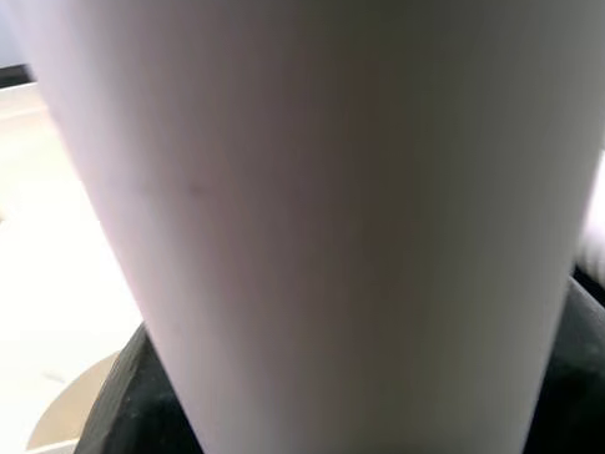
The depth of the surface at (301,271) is 0.049 metres.
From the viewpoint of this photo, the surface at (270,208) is 0.045 metres away.
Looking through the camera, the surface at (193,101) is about 0.041 metres away.
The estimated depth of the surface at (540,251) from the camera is 0.053 metres.
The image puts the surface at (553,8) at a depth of 0.039 metres.
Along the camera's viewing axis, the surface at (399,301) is 0.050 metres out.
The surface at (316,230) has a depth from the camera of 0.046 metres.
